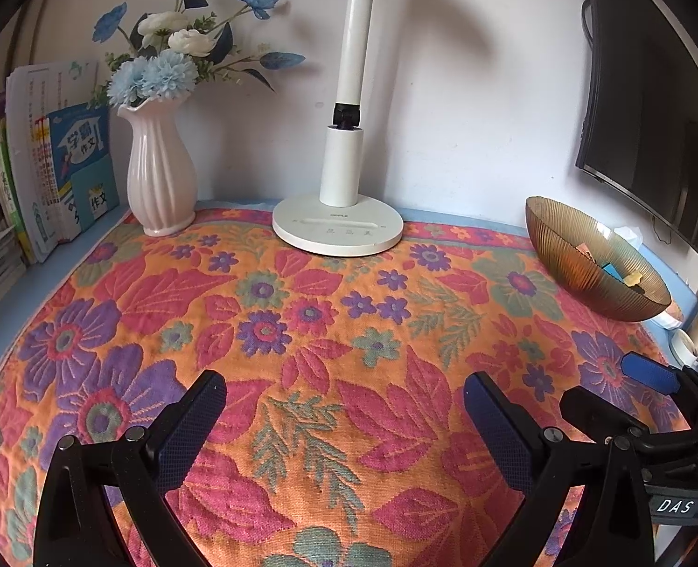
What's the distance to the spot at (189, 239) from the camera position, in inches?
11.2
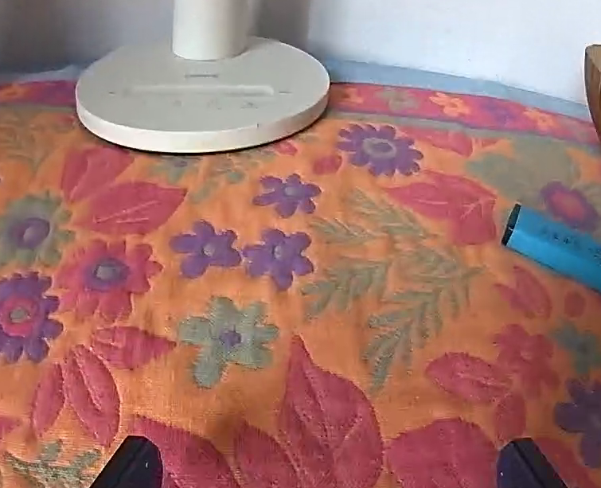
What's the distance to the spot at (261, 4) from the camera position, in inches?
14.4
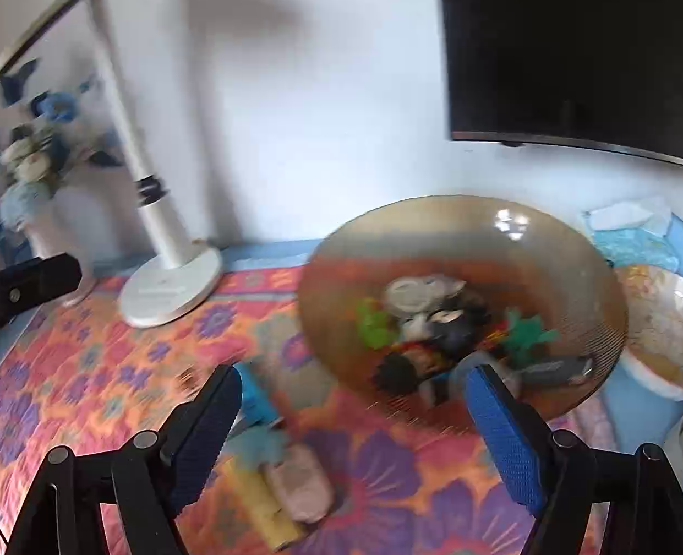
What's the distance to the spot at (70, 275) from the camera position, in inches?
4.8
